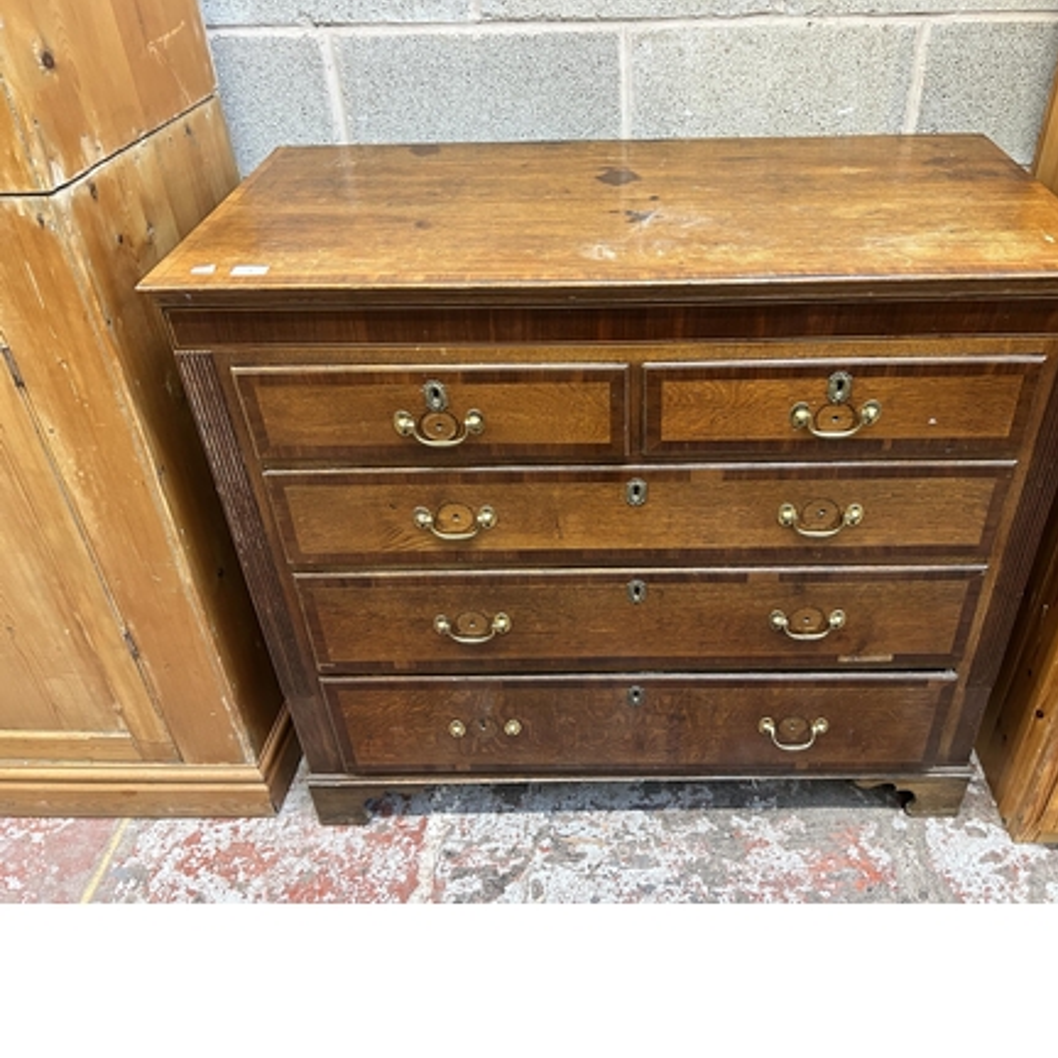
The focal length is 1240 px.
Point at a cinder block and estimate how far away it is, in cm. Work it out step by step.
Pixel: (623, 1)
Endpoints: (481, 3), (770, 1)
Apparent size = √((770 - 481)² + (3 - 1)²) = 289 px
Actual size ≈ 42.7 cm
Depth = focal length · actual size / apparent size = 1240 · 42.7 / 289 = 183.2 cm
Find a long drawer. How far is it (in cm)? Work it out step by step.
Pixel: (633, 515)
Endpoints: (280, 515), (1000, 500)
Apparent size = √((1000 - 280)² + (515 - 500)²) = 720 px
Actual size ≈ 92.9 cm
Depth = focal length · actual size / apparent size = 1240 · 92.9 / 720 = 160.0 cm
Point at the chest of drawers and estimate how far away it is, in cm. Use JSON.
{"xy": [635, 446], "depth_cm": 154.4}
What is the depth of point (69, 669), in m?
1.835
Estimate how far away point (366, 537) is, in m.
1.623
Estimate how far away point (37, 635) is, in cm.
179.8
